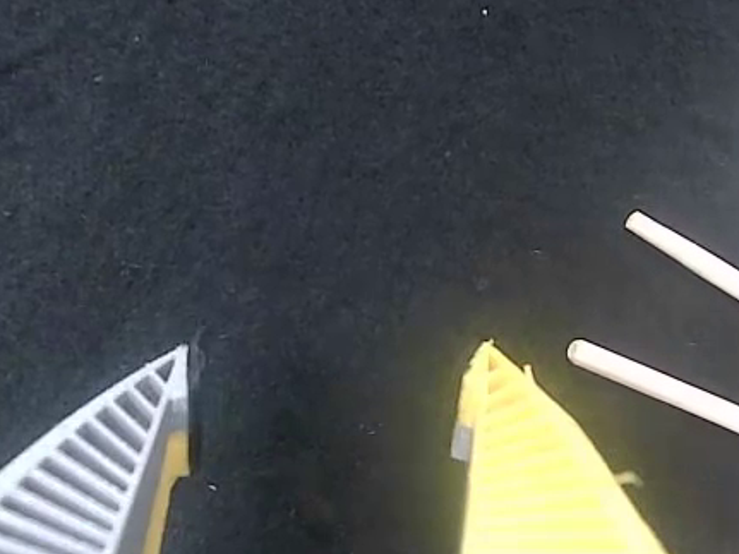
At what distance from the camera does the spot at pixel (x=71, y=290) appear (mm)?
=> About 159 millimetres.
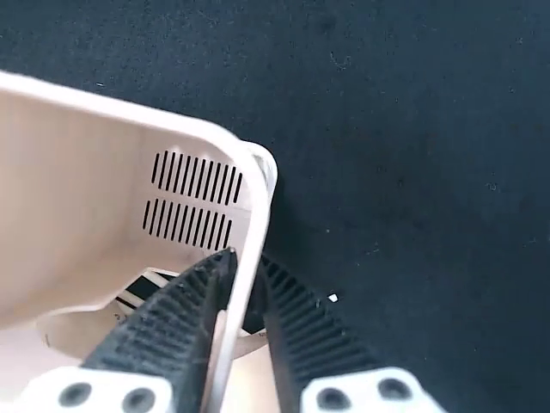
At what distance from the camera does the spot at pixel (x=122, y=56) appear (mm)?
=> About 241 millimetres.
